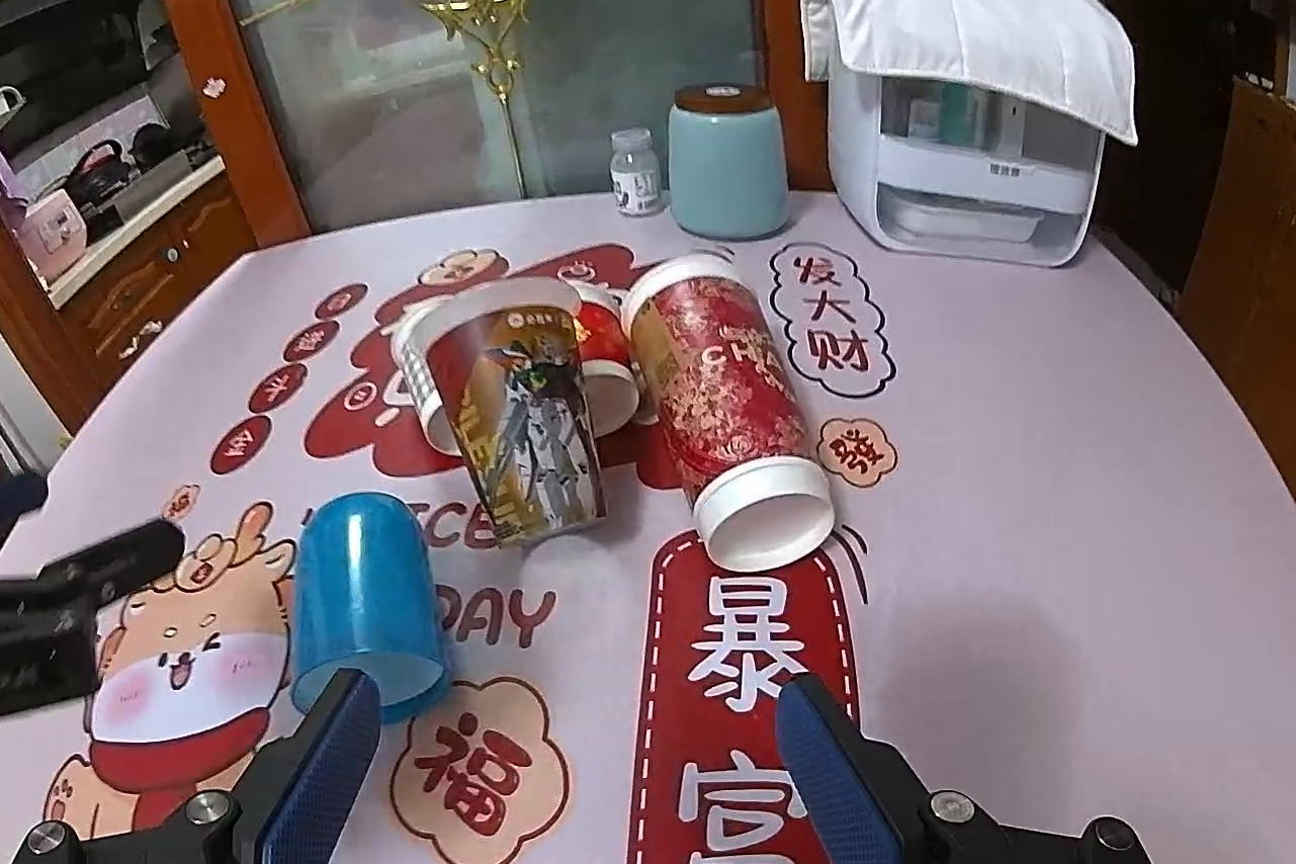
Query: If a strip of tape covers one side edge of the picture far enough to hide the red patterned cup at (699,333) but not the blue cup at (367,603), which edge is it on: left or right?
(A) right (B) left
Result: A
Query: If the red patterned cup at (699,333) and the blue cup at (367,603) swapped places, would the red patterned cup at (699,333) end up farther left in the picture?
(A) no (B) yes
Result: B
